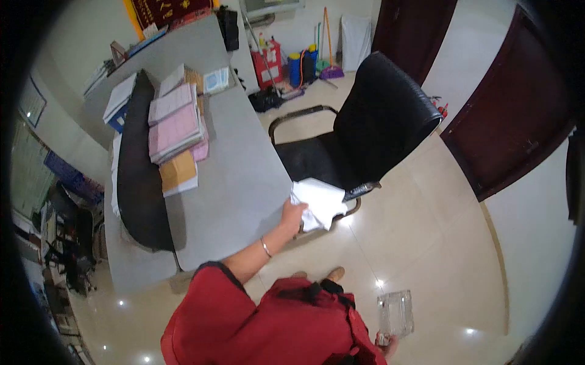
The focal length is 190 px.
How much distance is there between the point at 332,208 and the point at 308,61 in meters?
1.811

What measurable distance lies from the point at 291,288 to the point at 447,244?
5.809 ft

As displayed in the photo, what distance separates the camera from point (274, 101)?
1.865m

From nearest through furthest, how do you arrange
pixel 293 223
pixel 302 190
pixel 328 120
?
pixel 293 223, pixel 302 190, pixel 328 120

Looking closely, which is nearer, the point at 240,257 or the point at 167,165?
the point at 240,257

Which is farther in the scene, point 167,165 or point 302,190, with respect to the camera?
point 167,165

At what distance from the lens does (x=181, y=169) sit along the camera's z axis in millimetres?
774

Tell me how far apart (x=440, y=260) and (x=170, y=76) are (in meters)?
2.764

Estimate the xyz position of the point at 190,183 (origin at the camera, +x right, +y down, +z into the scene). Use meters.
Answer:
(-0.477, 0.026, 0.754)

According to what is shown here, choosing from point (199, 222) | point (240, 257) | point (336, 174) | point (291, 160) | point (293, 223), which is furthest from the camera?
point (291, 160)

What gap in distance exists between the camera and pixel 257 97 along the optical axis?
70.16 inches

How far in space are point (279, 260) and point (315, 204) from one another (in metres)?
0.966

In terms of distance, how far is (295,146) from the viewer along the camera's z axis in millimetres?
1176

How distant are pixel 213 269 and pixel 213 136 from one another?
0.722 metres

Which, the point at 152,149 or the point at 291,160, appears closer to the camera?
the point at 152,149

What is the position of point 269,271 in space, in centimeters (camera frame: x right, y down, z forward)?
(-20.4, 71.5, 129.7)

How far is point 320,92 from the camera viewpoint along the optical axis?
200.3cm

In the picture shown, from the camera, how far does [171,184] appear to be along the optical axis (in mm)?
753

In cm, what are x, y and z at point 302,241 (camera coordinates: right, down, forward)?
(5.0, 46.0, 131.0)

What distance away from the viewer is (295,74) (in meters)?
1.787

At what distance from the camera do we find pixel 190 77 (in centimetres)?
93.4

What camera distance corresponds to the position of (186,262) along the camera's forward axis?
0.616 metres

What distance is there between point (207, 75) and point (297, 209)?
113.0 cm
